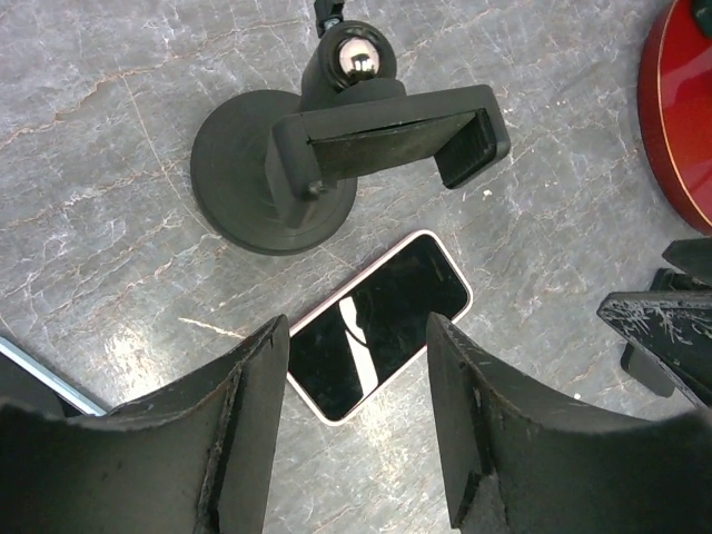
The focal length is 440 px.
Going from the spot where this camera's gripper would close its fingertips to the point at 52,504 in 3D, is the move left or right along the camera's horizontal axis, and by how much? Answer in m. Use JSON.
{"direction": "left", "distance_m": 0.027}

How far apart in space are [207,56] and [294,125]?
219 millimetres

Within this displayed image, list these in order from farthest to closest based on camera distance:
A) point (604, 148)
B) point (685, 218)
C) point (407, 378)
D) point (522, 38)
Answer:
point (685, 218)
point (604, 148)
point (522, 38)
point (407, 378)

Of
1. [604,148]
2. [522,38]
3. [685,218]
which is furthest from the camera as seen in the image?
[685,218]

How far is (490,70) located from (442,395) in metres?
0.33

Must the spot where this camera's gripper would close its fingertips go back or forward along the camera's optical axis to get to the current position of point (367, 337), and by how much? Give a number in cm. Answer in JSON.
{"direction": "forward", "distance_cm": 16.4}

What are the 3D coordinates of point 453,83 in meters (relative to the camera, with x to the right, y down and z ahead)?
(0.074, -0.151, 0.355)

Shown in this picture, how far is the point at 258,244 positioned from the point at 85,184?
0.359 ft

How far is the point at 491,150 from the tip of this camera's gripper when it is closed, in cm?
7.1

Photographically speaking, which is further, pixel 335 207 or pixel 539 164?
pixel 539 164

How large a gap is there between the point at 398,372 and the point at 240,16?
0.27 m

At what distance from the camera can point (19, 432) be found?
3.6 centimetres

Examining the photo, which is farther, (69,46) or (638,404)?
(638,404)

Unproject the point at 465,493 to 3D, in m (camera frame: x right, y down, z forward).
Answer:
(0.022, 0.048, 0.092)

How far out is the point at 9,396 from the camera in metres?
0.24

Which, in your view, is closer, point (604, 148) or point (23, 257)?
point (23, 257)

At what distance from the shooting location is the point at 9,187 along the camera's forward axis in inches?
9.84

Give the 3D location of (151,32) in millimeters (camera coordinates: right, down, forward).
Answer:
(-135, -152, 278)

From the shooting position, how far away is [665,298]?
0.17m

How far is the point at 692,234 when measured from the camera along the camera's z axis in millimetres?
452

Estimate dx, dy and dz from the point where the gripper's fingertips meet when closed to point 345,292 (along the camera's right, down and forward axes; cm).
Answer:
(-1.0, -0.2, 16.0)

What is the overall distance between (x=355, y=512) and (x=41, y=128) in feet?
1.07

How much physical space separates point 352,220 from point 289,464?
17.8cm

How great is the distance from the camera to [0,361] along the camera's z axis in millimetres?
237

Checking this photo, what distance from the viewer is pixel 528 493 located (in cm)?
6.2

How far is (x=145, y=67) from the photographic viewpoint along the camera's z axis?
27.6 cm

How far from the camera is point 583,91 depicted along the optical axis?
40.4 centimetres
